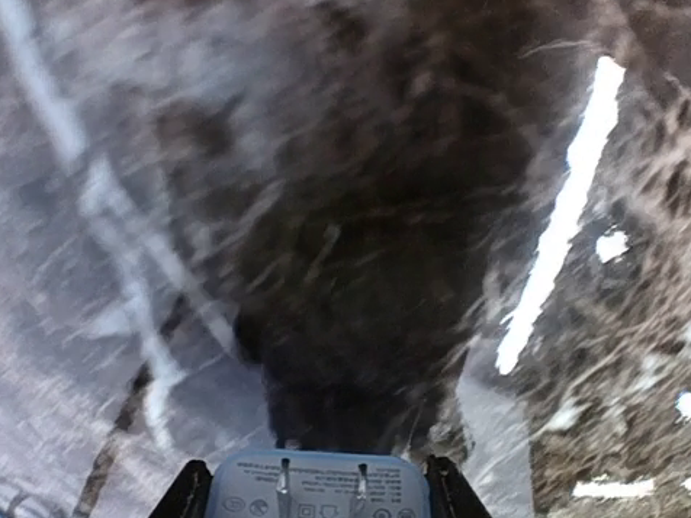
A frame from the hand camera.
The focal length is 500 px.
distance the surface at (186,263) and the surface at (578,344)
(in centimeters)
6.7 cm.
Work out how far the surface at (397,515) is from the surface at (651,350). (in centimeters)
5.5 cm.
what is distance between the surface at (124,193) and the surface at (76,228)
(in centimeters)
1.5 cm.
the camera and the surface at (124,193) more than 4.3 cm apart?
Yes.
The surface at (578,344) — depth (centimeters)?
7.9 cm.
Depth estimate for the surface at (651,350), please. (in centimeters)
7.8 cm.
